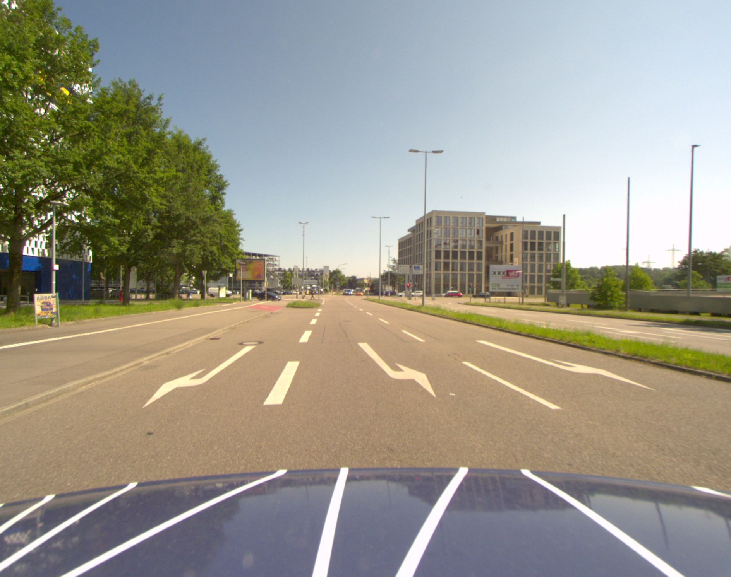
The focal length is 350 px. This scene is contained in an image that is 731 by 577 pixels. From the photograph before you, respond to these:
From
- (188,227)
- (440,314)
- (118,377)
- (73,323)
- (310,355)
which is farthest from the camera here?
(188,227)

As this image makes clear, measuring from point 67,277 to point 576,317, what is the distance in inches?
1969

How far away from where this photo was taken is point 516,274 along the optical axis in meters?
57.6

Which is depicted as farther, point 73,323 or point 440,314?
point 440,314

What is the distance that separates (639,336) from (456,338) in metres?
8.00

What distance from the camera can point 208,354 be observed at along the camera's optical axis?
372 inches

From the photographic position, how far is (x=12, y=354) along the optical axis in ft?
25.9

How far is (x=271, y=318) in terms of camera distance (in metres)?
22.2

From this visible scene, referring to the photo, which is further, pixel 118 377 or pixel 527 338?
pixel 527 338

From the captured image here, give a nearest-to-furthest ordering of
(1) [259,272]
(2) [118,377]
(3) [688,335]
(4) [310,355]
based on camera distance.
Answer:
(2) [118,377], (4) [310,355], (3) [688,335], (1) [259,272]

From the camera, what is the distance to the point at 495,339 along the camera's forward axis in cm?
1178

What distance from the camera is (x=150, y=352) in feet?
30.0

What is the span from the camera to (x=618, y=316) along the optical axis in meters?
25.2

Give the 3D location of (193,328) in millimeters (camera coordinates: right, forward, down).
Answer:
(-7394, 14614, 1694)

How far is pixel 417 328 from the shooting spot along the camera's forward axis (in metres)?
15.4

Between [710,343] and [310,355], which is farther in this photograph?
[710,343]

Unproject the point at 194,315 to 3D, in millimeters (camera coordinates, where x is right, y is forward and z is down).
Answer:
(-10439, 20860, 1644)

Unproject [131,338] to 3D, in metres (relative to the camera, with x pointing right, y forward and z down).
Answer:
(-7.73, 11.16, 1.65)

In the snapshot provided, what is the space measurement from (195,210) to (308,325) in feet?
65.9

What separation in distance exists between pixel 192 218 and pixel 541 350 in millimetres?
26993

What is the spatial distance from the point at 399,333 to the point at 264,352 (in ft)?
18.4

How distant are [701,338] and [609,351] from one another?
893cm

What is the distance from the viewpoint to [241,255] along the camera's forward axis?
1944 inches
